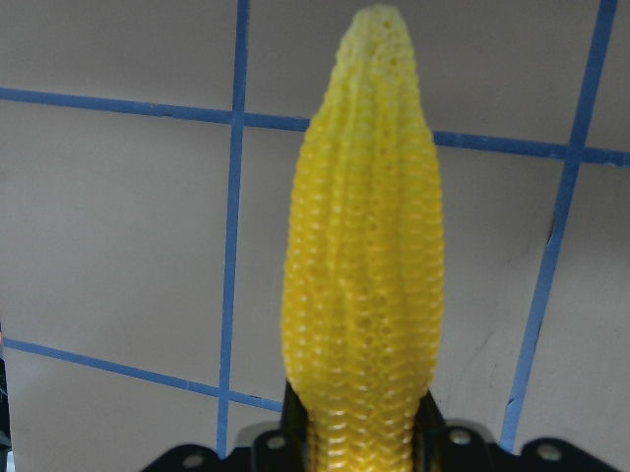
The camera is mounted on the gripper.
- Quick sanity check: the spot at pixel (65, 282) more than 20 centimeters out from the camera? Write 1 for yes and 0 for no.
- 1
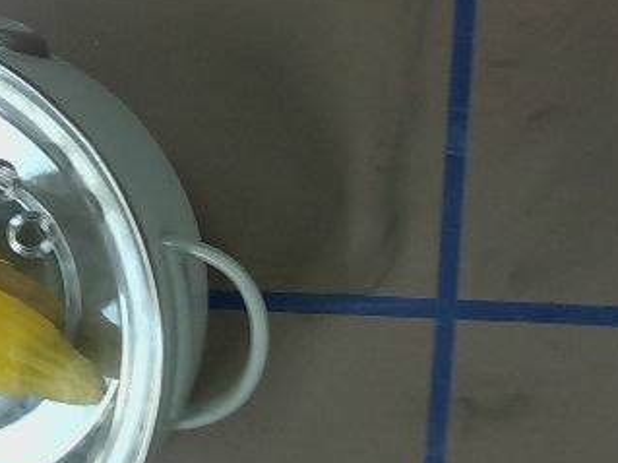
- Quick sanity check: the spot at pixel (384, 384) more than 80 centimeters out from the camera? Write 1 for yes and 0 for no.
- 0
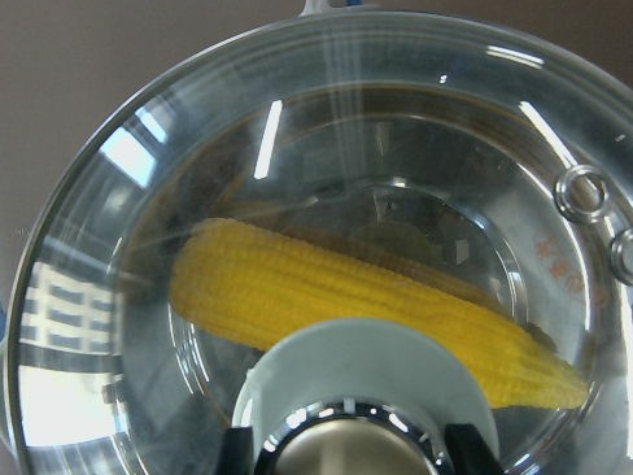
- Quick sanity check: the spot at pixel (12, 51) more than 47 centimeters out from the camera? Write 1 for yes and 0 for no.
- 0
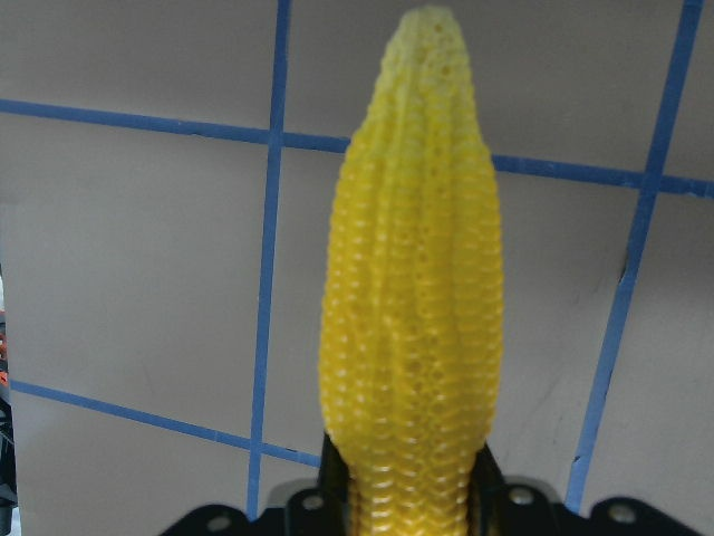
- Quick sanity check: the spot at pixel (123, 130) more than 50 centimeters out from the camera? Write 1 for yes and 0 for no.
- 0
